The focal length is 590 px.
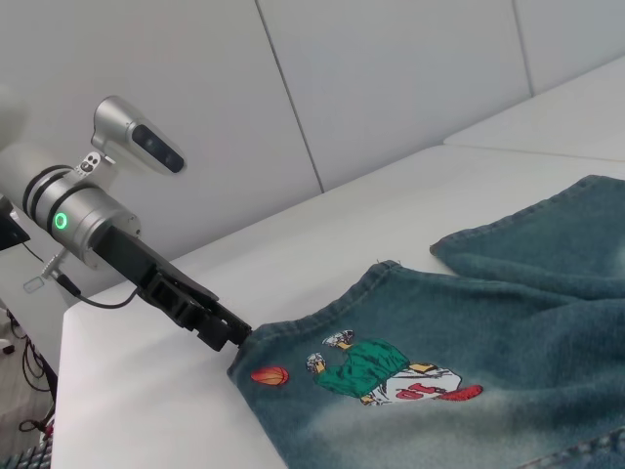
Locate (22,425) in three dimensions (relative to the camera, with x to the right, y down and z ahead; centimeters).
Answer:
(-104.0, 66.8, 210.0)

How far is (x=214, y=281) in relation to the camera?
2.312 feet

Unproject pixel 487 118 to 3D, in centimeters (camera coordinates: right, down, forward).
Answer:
(27.5, -19.0, 96.5)

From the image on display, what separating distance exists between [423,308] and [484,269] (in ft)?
0.188

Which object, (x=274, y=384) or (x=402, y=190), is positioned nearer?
(x=274, y=384)

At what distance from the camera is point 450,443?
318 millimetres

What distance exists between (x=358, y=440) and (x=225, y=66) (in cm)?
60.9

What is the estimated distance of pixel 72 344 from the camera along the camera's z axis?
674 millimetres

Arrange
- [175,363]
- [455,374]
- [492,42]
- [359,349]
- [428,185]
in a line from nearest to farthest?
[455,374], [359,349], [175,363], [428,185], [492,42]

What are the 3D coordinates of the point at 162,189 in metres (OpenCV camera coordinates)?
(-0.221, -0.066, 0.839)

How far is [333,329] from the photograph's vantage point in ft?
1.584

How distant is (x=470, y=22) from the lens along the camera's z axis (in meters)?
0.918

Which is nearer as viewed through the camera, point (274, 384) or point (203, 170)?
point (274, 384)

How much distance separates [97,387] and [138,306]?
17.9cm

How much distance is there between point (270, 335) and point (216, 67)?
46.4cm

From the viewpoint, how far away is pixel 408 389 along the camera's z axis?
1.239ft

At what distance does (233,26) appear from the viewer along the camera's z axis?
2.654 ft

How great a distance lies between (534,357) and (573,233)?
0.179m

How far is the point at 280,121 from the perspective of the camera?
2.836ft

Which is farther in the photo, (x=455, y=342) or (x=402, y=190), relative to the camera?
(x=402, y=190)

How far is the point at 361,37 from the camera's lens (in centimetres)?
87.0

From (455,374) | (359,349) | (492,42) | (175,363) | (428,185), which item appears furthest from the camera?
(492,42)

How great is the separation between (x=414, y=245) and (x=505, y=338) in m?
0.217
